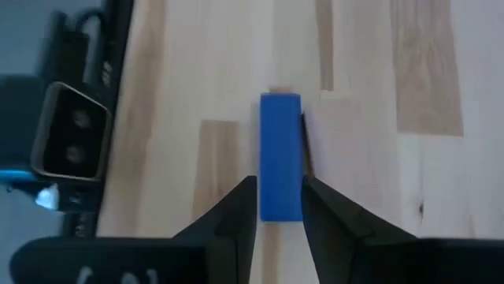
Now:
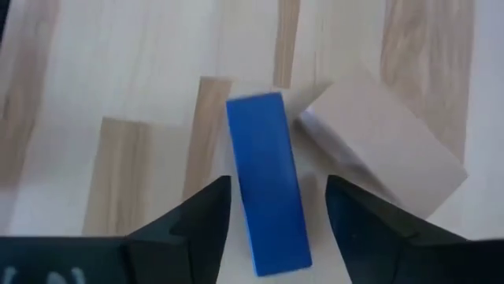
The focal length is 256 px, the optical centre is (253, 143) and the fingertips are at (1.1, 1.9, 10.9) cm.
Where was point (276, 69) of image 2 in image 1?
[321, 77]
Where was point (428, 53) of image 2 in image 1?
[425, 62]
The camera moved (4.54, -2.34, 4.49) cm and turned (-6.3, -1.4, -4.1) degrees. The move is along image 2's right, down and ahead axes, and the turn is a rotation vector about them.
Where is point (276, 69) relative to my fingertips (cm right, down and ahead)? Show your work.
Match in image 1: (321, 77)
Lens distortion: small
Corrected for the turn = (321, 77) rotated by (6.3, 1.4, 4.1) degrees = (336, 51)
Shift in x = 336 − 276 = 60 px
Pixels from centre = 336 − 253 = 83 px
Depth = (focal length × move right − pixels from centre × move ahead) ÷ shift = (256 × 4.54 − 83 × 4.49) ÷ 60 = (1162.24 − 372.67) ÷ 60 = 789.57 ÷ 60 = 13.2 cm
Right of the camera = (x − centre x) × depth ÷ focal length = (276 − 253) × 13.2 ÷ 256 = 1.2 cm
Down from the camera = (y − centre y) × depth ÷ focal length = (69 − 143) × 13.2 ÷ 256 = -3.8 cm
Offset = (right, down, depth) − fingertips = (1.2, -3.8, 13.2) − (1.1, 1.9, 10.9) = (0.1, -5.7, 2.3) cm
Between the fingers? no
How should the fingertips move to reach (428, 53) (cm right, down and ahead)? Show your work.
Match in image 1: (425, 62)
Lens distortion: small, but the parallax is too slight for a reliable depth
Depth by eye ≈ 13.1 cm
Right of the camera ≈ 9.1 cm
Down from the camera ≈ -4.7 cm
Offset = (right, down, depth) − fingertips = (9.1, -4.7, 13.1) − (1.1, 1.9, 10.9) = (8.0, -6.6, 2.2) cm
Between the fingers? no
